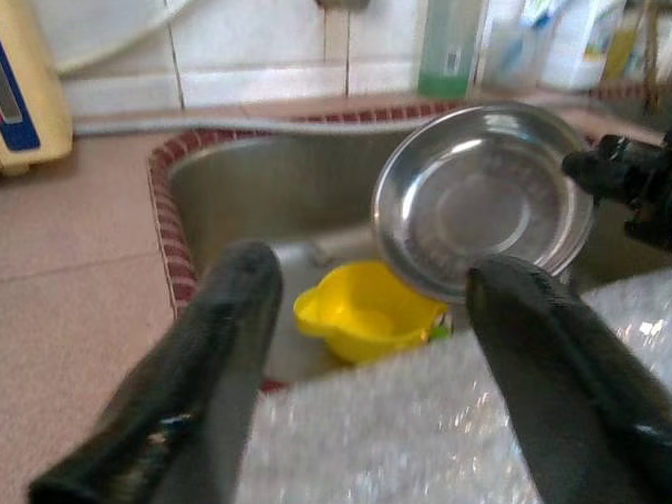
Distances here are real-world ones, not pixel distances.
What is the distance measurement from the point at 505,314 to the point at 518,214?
0.964 feet

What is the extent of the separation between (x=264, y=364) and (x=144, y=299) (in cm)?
15.3

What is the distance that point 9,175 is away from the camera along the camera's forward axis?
1.031 ft

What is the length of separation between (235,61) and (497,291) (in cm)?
44.6

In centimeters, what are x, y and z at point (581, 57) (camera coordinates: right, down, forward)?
(31.9, -25.3, 56.5)

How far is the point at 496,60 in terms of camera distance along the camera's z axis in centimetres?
55.1

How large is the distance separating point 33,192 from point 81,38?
0.178 metres

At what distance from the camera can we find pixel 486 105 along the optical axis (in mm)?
344

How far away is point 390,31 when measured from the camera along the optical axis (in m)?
0.518

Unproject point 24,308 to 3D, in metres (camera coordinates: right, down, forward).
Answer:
(-0.146, 0.027, 0.209)

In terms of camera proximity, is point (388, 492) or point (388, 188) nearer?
point (388, 492)

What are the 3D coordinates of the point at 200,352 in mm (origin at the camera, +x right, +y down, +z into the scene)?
(-19, 14, 63)

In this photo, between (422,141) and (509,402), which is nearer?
(509,402)

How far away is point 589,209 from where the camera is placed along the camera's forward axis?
1.049 ft

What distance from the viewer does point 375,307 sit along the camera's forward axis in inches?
15.67

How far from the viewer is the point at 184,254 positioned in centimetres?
25.7

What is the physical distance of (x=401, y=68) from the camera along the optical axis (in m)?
0.547

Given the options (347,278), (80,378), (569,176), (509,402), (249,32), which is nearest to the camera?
(509,402)

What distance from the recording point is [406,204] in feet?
1.204

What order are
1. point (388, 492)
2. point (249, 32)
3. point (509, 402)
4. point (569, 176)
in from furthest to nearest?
point (249, 32) → point (569, 176) → point (388, 492) → point (509, 402)

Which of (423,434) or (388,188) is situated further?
(388,188)

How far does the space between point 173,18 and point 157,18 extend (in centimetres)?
1.5

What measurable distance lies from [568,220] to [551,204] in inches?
0.74
